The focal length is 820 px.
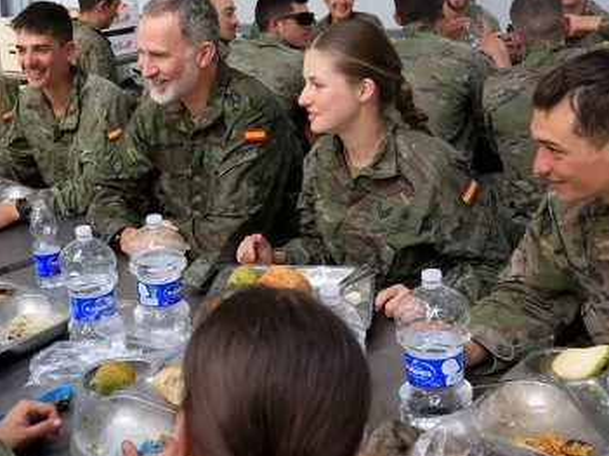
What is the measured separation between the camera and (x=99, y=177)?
10.9 feet

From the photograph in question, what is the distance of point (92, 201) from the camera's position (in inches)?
126

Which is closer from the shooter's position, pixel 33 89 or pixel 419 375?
pixel 419 375

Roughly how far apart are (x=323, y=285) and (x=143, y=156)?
128 centimetres

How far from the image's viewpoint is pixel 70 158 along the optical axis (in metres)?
3.92

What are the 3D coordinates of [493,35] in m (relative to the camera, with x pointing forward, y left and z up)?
(4.99, -1.12, 1.15)

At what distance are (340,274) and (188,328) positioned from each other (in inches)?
20.0

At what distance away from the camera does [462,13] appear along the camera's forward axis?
228 inches

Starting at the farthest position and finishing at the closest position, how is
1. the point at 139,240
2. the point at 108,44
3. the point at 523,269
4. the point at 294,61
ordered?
the point at 108,44 > the point at 294,61 > the point at 139,240 > the point at 523,269

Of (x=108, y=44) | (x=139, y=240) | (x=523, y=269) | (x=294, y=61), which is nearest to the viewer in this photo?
(x=523, y=269)

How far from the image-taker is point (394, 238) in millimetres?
2628

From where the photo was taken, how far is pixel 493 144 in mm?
4135

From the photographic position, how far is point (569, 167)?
200 centimetres

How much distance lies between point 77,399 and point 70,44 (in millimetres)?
2392

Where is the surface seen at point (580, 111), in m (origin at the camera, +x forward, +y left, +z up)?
(1.97, -0.64, 0.27)

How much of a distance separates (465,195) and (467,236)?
13cm

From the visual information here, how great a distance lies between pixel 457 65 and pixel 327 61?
1771 mm

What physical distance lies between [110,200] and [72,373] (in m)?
1.26

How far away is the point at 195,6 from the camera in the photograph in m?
3.11

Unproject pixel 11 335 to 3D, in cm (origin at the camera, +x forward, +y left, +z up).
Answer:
(224, 82, -30)

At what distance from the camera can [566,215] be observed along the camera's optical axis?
2.22 metres

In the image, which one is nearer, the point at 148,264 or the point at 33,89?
the point at 148,264

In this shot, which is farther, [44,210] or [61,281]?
[44,210]
